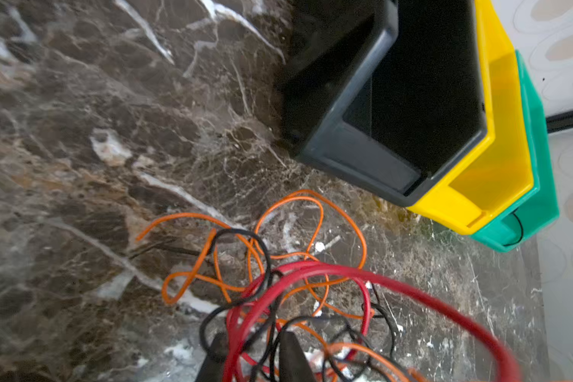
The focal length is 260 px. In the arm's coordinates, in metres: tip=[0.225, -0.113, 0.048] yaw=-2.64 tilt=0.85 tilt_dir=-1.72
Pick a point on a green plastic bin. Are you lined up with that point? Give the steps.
Green plastic bin: pixel (532, 212)
Going straight down, the gripper lands at: (204, 325)
Gap right in the picture ≈ 0.393 m
Gap up in the picture ≈ 0.073 m
Picture right, in the arm's axes = (cos(yaw), sin(yaw)) = (cos(-2.64), sin(-2.64)) = (-0.877, -0.481)
Picture up, in the arm's axes = (-sin(yaw), cos(yaw)) = (0.481, -0.877)
Move = gap right * picture right + gap up * picture up = 0.393 * (-0.877, -0.481) + 0.073 * (0.481, -0.877) = (-0.310, -0.253) m
Goal = tip + move = (0.225, -0.113) + (-0.310, -0.253) = (-0.085, -0.366) m
Distance to move = sqrt((-0.310)^2 + (-0.253)^2) = 0.400 m
Lined up (within 0.02 m)? 0.400 >= 0.02, so no
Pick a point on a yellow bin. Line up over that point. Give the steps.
Yellow bin: pixel (491, 177)
Going straight down, the gripper lands at: (204, 325)
Gap right in the picture ≈ 0.273 m
Gap up in the picture ≈ 0.098 m
Picture right, in the arm's axes = (cos(yaw), sin(yaw)) = (cos(-2.64), sin(-2.64)) = (-0.877, -0.481)
Picture up, in the arm's axes = (-sin(yaw), cos(yaw)) = (0.481, -0.877)
Move = gap right * picture right + gap up * picture up = 0.273 * (-0.877, -0.481) + 0.098 * (0.481, -0.877) = (-0.192, -0.217) m
Goal = tip + move = (0.225, -0.113) + (-0.192, -0.217) = (0.033, -0.330) m
Distance to move = sqrt((-0.192)^2 + (-0.217)^2) = 0.290 m
Lined up already (within 0.02 m)? 0.290 >= 0.02, so no
